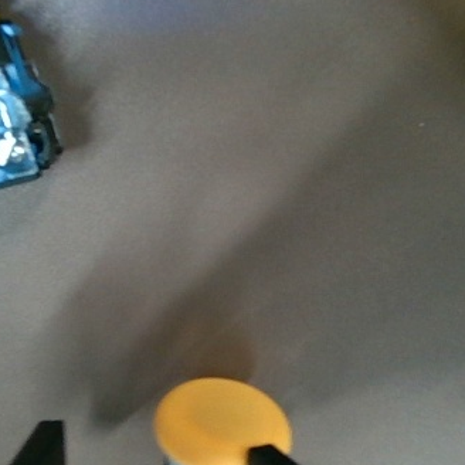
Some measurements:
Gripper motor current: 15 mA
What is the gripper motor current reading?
15 mA
Lateral shift needed to align the end effector with the spot seen at (219, 454) (meters)?
0.015 m to the right
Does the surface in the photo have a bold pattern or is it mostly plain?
It is mostly plain, with soft shadows across it.
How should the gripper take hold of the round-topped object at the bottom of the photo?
Gently, by its sides
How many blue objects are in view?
One
